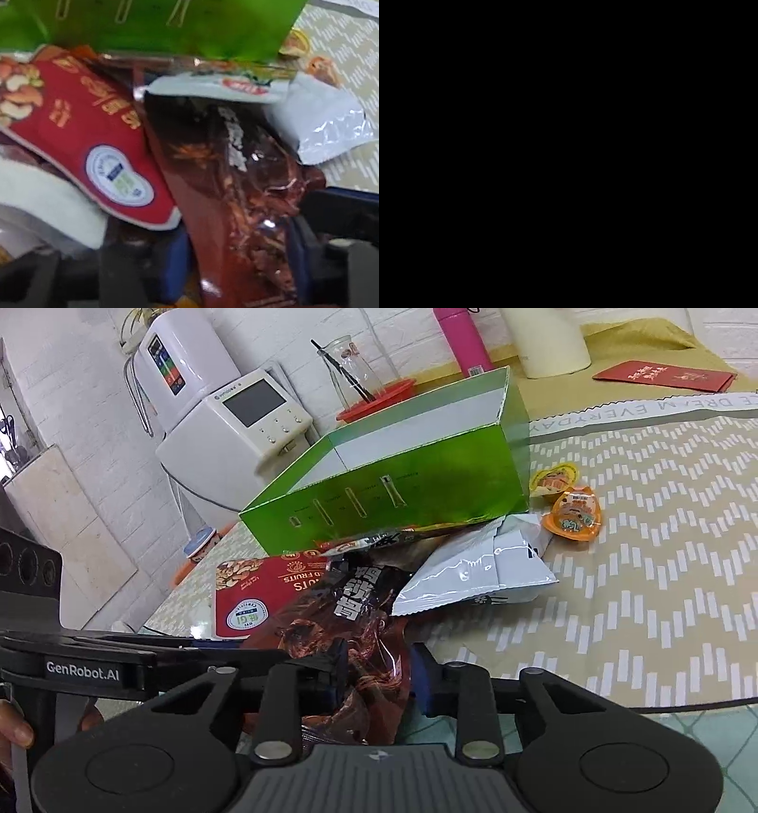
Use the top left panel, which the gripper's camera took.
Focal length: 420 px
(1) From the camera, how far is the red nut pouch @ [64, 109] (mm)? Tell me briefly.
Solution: I'd estimate 159 millimeters.
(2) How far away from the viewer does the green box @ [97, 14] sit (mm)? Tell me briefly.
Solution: It's about 234 millimeters away.
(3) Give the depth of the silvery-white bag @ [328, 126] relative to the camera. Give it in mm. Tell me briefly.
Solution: I'd estimate 237 millimeters.
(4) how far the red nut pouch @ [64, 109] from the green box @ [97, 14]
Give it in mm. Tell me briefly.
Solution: It comes to 99 millimeters.
